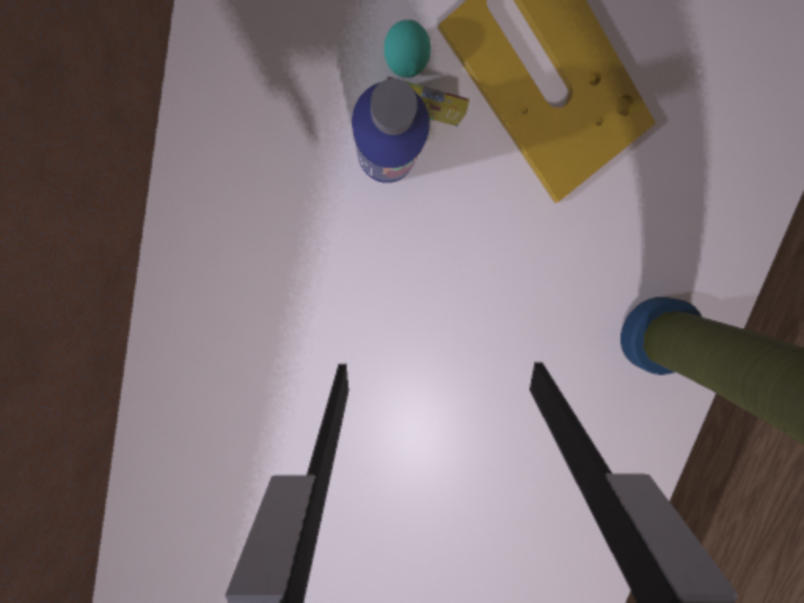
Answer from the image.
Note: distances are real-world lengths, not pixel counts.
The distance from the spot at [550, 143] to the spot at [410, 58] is 16 cm.
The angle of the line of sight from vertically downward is 11°.
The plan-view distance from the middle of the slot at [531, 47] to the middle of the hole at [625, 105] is 11 cm.
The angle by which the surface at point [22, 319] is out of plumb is 0°.
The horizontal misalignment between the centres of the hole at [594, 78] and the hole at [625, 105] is 4 cm.
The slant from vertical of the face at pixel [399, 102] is 90°.
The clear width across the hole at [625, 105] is 2 cm.
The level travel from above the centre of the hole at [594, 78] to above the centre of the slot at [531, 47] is 7 cm.
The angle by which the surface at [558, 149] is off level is 0°.
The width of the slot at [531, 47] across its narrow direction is 3 cm.
